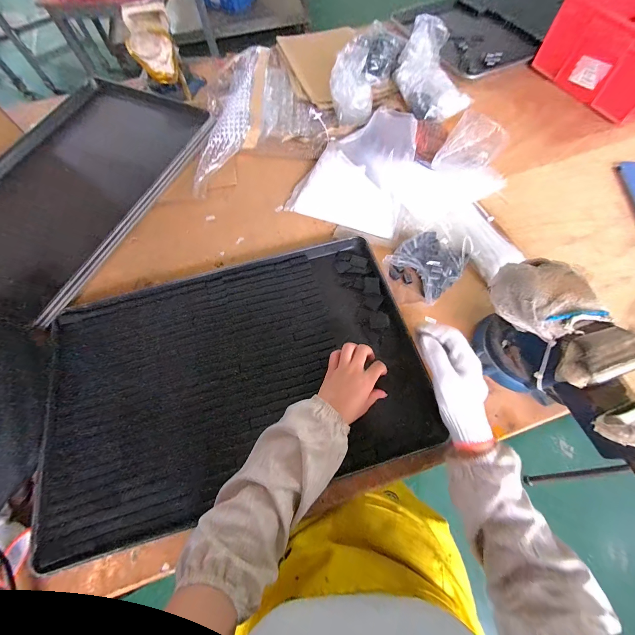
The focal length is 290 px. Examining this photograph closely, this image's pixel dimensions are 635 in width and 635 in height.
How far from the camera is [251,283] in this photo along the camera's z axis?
0.541m

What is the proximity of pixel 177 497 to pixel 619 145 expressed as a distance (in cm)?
111.8

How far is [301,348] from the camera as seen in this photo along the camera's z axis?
49.2 cm

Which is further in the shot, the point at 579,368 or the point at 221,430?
the point at 221,430

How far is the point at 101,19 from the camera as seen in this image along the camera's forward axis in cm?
183.1

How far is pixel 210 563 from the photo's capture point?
30.9cm

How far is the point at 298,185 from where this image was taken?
654 mm

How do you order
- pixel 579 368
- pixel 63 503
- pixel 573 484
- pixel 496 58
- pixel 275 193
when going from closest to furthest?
pixel 579 368, pixel 63 503, pixel 275 193, pixel 496 58, pixel 573 484

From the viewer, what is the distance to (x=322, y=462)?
14.21 inches

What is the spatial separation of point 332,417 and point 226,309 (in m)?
0.278

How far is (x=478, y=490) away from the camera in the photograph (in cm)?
33.2

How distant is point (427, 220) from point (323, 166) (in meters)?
0.256

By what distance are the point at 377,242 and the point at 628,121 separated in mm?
706

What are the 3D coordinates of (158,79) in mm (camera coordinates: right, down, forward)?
(-389, -582, 708)

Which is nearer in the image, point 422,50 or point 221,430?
point 221,430

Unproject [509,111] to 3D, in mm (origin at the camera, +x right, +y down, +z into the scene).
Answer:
(470, -505, 710)

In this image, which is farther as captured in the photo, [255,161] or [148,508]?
[255,161]

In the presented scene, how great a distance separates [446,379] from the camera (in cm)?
34.9

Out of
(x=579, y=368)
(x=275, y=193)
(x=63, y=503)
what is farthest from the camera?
(x=275, y=193)

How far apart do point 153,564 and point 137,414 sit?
20.4cm

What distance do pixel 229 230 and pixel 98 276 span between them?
0.876 ft

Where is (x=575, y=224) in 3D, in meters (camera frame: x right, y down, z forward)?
(0.515, -0.186, 0.577)

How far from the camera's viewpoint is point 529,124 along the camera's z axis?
2.260 ft
